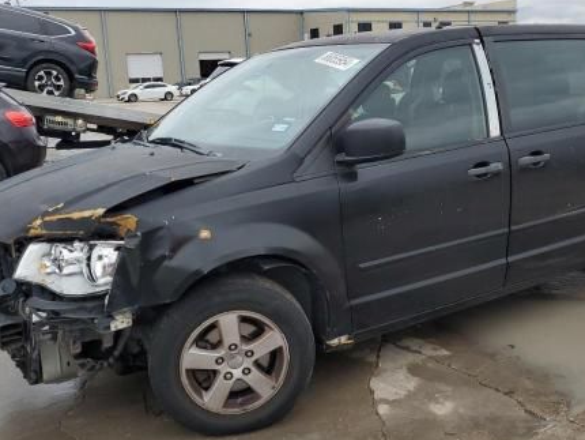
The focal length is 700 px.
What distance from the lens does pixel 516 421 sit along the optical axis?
3202mm

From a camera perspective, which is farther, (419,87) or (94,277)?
(419,87)

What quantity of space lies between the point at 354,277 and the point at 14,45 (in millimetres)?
10317

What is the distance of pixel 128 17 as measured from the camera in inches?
2229

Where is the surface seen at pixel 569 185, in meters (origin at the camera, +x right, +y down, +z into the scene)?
(1.67, -0.20, 4.14)

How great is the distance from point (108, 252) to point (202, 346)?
22.7 inches

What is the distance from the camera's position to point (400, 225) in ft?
11.5

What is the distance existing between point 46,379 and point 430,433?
5.49 ft

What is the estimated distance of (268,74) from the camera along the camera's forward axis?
4.12 m

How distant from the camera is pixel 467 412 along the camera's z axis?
3313mm

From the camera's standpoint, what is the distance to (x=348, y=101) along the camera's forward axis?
3.45m

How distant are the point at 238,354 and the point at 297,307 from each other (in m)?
0.33

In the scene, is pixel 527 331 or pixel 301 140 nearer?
pixel 301 140

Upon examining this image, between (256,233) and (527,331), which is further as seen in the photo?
(527,331)

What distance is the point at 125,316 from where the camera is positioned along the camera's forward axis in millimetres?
2890

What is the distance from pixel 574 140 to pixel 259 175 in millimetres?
2103

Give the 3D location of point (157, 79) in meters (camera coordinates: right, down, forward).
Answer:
(-10.85, -11.28, 57.28)

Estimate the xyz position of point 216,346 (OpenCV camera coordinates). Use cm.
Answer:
(-33, 55, 311)

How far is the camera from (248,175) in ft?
10.4

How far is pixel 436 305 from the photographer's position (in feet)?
12.2

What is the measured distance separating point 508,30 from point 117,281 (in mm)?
2727
